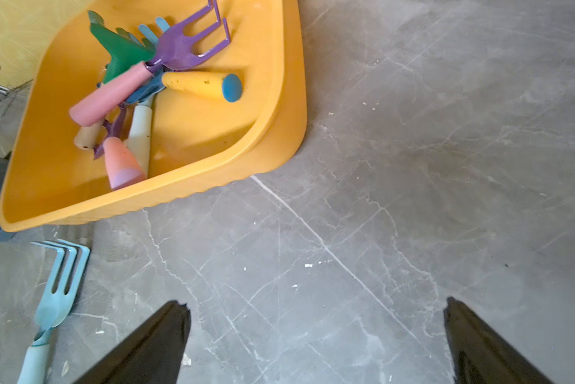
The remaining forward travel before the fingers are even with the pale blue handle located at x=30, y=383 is 3.6in.
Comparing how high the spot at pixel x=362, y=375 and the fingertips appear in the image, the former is lower.
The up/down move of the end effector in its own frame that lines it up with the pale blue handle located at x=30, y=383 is 9.0in down.
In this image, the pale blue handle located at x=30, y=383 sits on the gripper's left.
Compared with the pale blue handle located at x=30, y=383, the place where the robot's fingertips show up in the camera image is higher.
